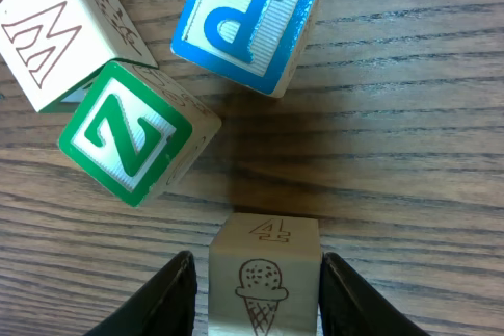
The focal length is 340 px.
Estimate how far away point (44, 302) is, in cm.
13.7
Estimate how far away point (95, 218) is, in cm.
12.9
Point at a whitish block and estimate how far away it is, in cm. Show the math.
Position in the image: (264, 267)
Edges: (209, 274), (319, 276)
Size in the image = sqrt((319 - 209)^2 + (276 - 274)^2) = 110 px
Actual size ≈ 2.9 cm
Depth = focal length * actual size / size in the image = 340 * 2.9 / 110 = 9.0 cm
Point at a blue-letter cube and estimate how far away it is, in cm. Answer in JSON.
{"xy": [245, 18], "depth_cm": 8.2}
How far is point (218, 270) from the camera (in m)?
0.090
